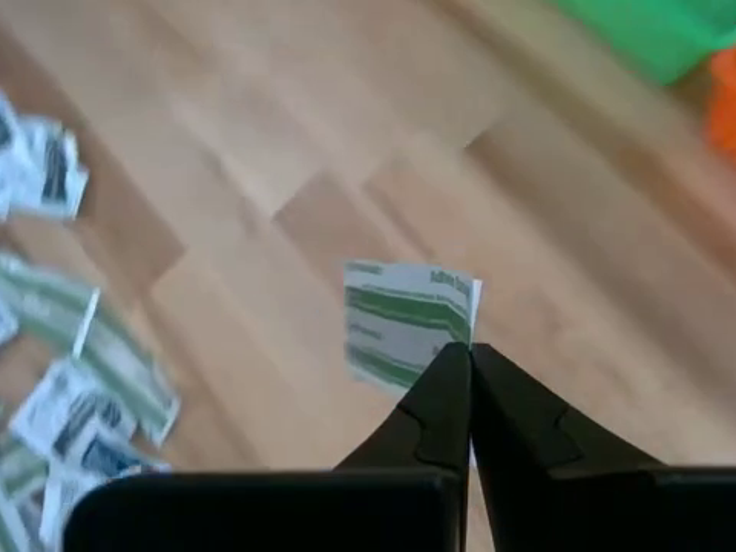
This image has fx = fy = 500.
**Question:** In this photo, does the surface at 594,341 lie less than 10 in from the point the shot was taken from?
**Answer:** yes

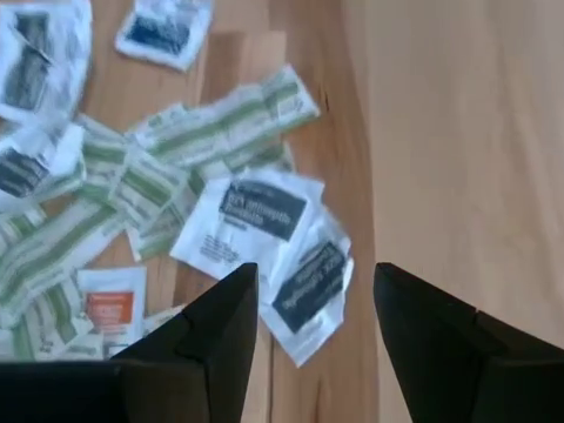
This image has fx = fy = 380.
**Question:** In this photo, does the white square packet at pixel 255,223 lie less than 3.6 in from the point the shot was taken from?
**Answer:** no

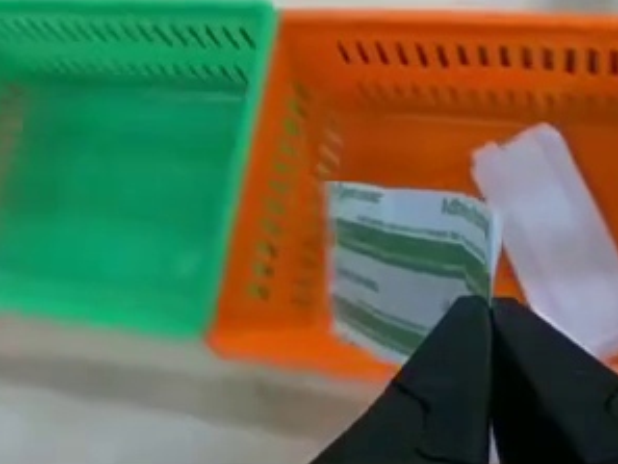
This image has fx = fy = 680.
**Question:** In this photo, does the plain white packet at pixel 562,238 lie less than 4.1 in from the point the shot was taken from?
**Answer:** no

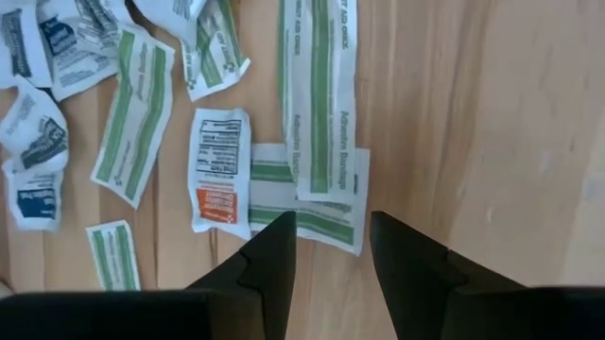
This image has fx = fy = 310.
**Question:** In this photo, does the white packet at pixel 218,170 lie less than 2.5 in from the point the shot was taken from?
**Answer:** no

